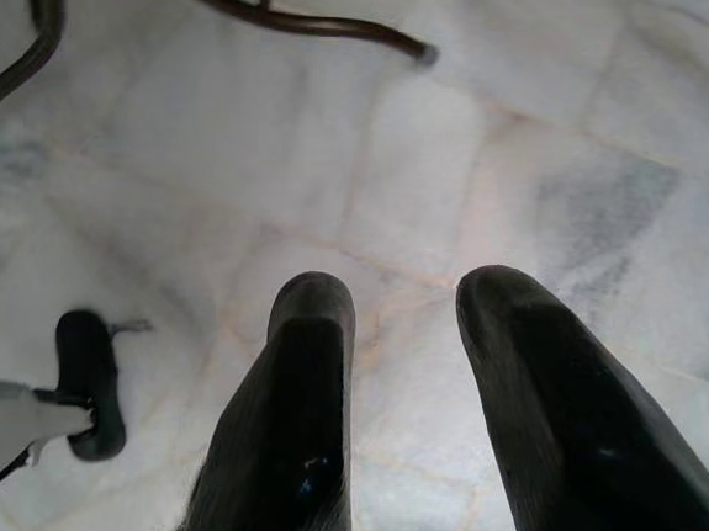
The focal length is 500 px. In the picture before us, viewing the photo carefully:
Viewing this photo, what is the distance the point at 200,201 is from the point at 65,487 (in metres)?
0.411

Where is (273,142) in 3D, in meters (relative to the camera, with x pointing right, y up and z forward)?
(-0.109, 0.164, 0.658)

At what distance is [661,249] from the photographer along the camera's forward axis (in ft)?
2.153

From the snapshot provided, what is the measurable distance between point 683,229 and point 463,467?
422 mm

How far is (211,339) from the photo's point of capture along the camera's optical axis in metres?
0.641

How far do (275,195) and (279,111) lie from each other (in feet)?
0.374

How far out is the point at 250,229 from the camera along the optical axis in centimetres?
65.0

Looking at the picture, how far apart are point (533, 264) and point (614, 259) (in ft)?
0.348

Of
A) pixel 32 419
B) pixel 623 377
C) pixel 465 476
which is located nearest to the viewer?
pixel 623 377

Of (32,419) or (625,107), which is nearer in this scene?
(32,419)

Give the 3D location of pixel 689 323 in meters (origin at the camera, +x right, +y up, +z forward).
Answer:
(0.433, -0.075, 0.651)

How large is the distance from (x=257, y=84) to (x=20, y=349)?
474 millimetres

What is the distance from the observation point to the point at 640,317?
2.141 feet

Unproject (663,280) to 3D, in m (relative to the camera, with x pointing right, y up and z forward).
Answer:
(0.402, -0.019, 0.654)

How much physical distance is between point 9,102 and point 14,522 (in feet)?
1.841

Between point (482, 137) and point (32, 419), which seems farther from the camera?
point (482, 137)

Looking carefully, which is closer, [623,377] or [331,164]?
[623,377]

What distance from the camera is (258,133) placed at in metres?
0.658

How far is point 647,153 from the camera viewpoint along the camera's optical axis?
2.173 ft

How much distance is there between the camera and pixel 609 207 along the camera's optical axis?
2.160 feet

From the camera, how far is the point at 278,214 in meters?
0.652

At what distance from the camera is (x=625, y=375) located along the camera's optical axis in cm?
6.6

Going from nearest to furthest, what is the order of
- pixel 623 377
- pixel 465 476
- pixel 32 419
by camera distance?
1. pixel 623 377
2. pixel 32 419
3. pixel 465 476
